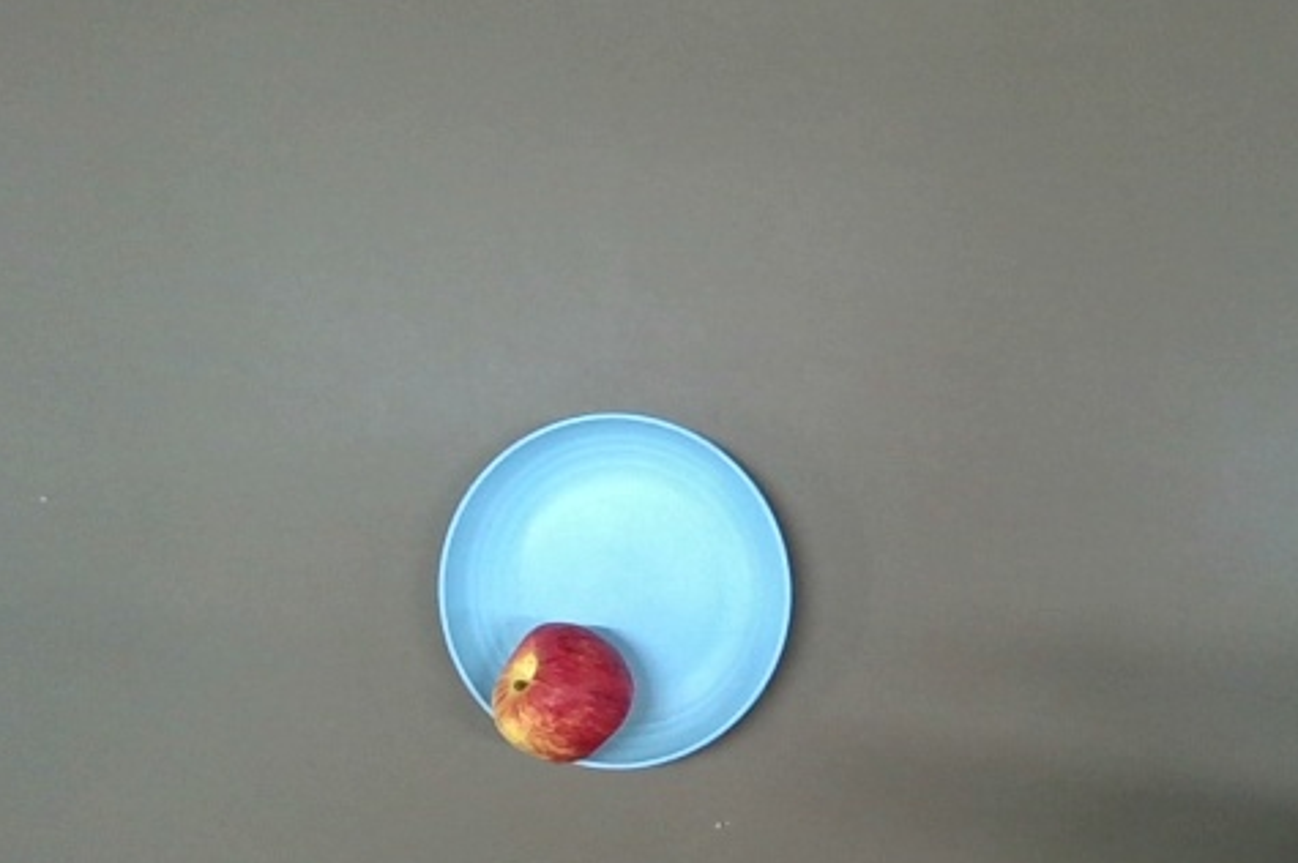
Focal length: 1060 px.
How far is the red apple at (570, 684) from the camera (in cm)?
56.1
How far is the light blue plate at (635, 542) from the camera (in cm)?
60.0
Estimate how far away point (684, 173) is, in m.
0.602
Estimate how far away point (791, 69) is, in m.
0.595
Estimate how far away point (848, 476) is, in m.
0.603
